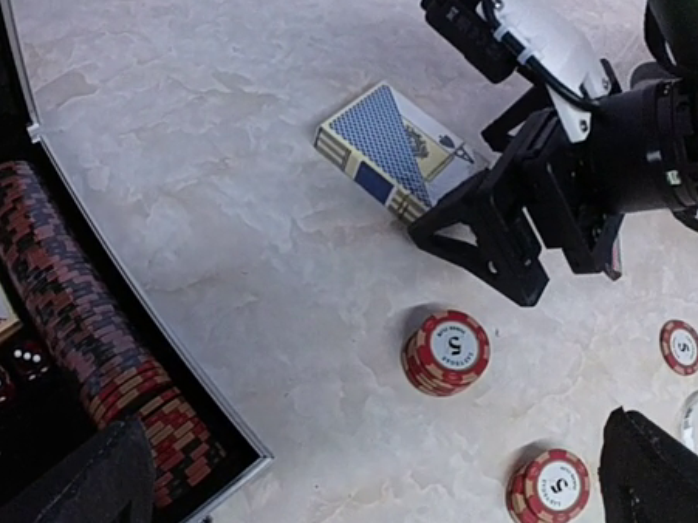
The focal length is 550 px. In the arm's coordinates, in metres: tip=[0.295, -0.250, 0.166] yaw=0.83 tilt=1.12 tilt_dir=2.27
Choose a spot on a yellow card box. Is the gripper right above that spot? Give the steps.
Yellow card box: at (384, 143)
Spot straight below the gripper: (283, 502)
Gap right in the image ≈ 0.046 m
Gap up in the image ≈ 0.201 m
Image right, in the arm's axes = (cos(yaw), sin(yaw)) = (cos(0.83), sin(0.83)) = (0.675, 0.738)
Image up, in the arm's axes = (-sin(yaw), cos(yaw)) = (-0.738, 0.675)
Move = gap right * image right + gap up * image up = 0.046 * (0.675, 0.738) + 0.201 * (-0.738, 0.675) = (-0.117, 0.170) m
Goal = tip + move = (0.295, -0.250) + (-0.117, 0.170) = (0.178, -0.080) m
Length of the move = sqrt((-0.117)^2 + 0.170^2) = 0.206 m
Lined up (within 0.02 m)? 0.206 >= 0.02, so no
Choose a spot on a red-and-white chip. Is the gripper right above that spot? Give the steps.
Red-and-white chip: at (680, 338)
Spot straight below the gripper: (283, 502)
Gap right in the image ≈ 0.258 m
Gap up in the image ≈ 0.091 m
Image right, in the arm's axes = (cos(yaw), sin(yaw)) = (cos(0.83), sin(0.83)) = (0.675, 0.738)
Image up, in the arm's axes = (-sin(yaw), cos(yaw)) = (-0.738, 0.675)
Move = gap right * image right + gap up * image up = 0.258 * (0.675, 0.738) + 0.091 * (-0.738, 0.675) = (0.107, 0.252) m
Goal = tip + move = (0.295, -0.250) + (0.107, 0.252) = (0.402, 0.002) m
Length of the move = sqrt(0.107^2 + 0.252^2) = 0.274 m
Lined up (within 0.02 m)? 0.274 >= 0.02, so no
